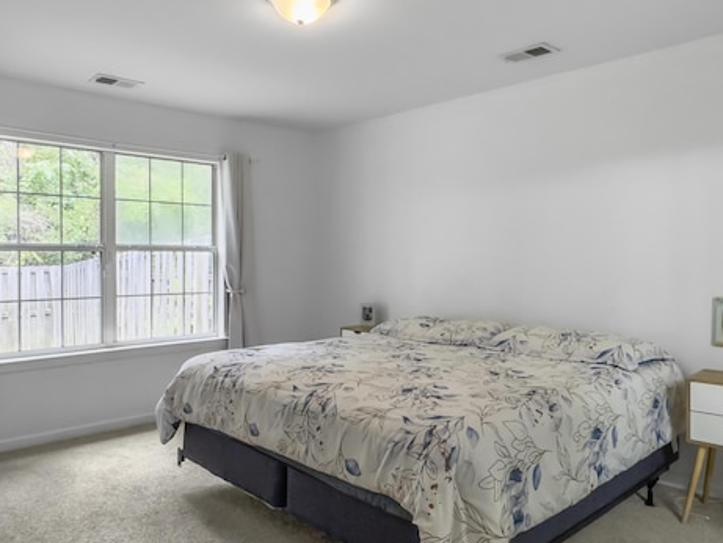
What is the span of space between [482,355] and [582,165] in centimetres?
143

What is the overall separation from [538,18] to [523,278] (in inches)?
70.3

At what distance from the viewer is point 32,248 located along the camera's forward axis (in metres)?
4.11

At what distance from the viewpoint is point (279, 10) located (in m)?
2.61

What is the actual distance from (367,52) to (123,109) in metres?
2.15

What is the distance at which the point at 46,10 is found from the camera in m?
2.82

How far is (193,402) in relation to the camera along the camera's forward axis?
316 cm

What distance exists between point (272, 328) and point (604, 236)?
3.06m

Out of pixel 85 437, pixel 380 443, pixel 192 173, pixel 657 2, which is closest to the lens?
pixel 380 443

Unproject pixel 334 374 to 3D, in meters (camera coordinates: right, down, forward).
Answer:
(-0.13, 0.51, 2.89)

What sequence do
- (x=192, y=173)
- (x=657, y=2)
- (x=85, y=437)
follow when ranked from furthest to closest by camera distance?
(x=192, y=173)
(x=85, y=437)
(x=657, y=2)

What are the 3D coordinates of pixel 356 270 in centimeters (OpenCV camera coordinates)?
(-4, -1, 536)

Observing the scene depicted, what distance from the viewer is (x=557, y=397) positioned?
2469 mm

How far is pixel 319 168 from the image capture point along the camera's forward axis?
5.72m

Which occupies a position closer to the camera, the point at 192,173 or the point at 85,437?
the point at 85,437

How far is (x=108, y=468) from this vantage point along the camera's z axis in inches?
141

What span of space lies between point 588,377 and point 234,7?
8.19 feet

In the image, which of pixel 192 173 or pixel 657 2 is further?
pixel 192 173

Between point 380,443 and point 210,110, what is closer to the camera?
point 380,443

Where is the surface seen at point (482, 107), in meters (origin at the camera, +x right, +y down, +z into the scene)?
(0.91, -1.23, 4.31)

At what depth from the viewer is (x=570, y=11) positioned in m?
2.87

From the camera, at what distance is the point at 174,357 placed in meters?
4.78

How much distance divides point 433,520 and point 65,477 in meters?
2.57
